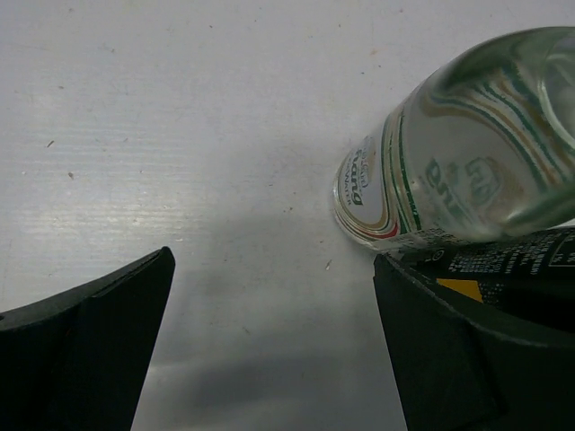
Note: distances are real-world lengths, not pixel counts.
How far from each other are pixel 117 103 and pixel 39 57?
49mm

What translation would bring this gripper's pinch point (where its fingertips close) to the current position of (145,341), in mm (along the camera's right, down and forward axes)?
(-43, 25, -28)

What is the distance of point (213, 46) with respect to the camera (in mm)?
213

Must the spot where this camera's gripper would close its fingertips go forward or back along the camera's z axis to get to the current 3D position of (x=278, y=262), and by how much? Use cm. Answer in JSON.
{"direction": "forward", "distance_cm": 4.9}

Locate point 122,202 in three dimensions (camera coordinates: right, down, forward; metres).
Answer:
(-0.088, -0.008, 0.188)

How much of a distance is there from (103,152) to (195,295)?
93 mm

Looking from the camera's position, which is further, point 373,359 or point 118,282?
point 373,359

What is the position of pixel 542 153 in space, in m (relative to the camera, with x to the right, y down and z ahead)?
(0.064, -0.016, 0.087)

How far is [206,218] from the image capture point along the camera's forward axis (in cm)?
19.5

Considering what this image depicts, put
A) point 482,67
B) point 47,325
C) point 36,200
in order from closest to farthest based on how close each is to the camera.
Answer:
point 47,325 < point 482,67 < point 36,200

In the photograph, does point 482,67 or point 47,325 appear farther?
point 482,67

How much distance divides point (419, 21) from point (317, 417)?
0.868ft

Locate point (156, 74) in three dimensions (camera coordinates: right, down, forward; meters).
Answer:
(-0.075, -0.083, 0.204)

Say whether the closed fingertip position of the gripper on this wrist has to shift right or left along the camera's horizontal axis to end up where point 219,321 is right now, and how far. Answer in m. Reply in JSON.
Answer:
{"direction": "left", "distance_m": 0.030}

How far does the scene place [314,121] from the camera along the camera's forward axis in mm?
217

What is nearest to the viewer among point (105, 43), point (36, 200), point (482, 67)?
point (482, 67)

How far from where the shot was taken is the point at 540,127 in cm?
8.6

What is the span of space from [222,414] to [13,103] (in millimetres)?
198

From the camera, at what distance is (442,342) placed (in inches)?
3.30

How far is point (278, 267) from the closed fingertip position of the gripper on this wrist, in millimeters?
50

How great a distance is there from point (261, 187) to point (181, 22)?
113mm

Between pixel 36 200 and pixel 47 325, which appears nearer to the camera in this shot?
pixel 47 325

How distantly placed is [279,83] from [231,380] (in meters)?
0.173

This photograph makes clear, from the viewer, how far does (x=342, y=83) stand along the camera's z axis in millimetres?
226

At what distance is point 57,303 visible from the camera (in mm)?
87

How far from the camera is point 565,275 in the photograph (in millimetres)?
103

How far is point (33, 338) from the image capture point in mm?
68
